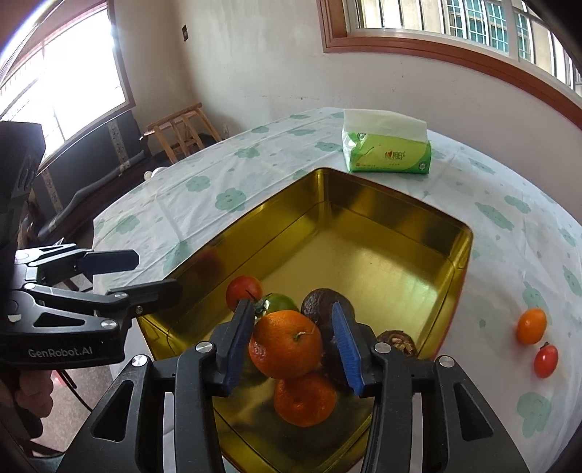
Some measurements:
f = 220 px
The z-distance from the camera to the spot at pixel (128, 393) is 0.049 m.
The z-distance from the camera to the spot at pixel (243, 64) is 1.133 m.
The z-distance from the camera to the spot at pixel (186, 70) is 1.806 m.
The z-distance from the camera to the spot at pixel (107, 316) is 0.074 m.
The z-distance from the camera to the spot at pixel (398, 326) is 0.155 m.
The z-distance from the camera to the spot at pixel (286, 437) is 0.110 m.
